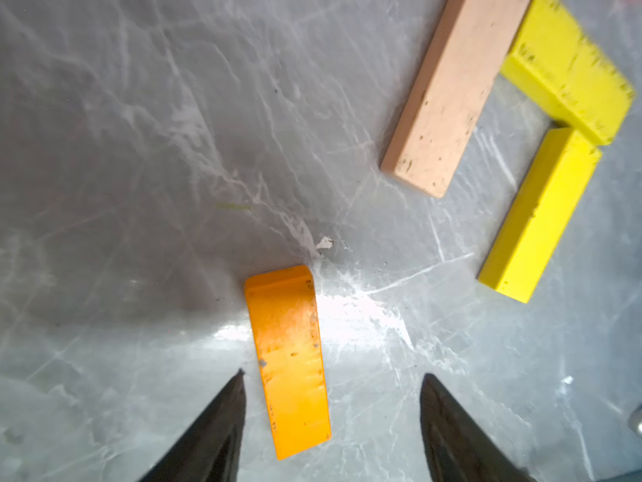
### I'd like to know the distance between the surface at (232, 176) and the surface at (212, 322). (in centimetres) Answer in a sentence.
The direct distance between the surface at (232, 176) and the surface at (212, 322) works out to 6.0 cm.

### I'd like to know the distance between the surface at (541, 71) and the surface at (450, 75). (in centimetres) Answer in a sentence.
The direct distance between the surface at (541, 71) and the surface at (450, 75) works out to 4.9 cm.

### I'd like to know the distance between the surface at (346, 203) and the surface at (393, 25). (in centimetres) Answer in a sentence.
The direct distance between the surface at (346, 203) and the surface at (393, 25) works out to 7.2 cm.

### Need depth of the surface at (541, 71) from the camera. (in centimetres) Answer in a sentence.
The surface at (541, 71) sits 11.7 cm from the camera.

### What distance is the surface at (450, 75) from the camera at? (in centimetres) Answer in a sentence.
The surface at (450, 75) appears at a camera distance of 10.7 cm.

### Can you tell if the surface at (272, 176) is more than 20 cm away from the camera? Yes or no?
no

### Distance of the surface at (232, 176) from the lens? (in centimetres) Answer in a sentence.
The surface at (232, 176) sits 10.8 cm from the camera.

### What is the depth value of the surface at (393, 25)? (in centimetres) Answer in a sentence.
The surface at (393, 25) is at a depth of 10.9 cm.

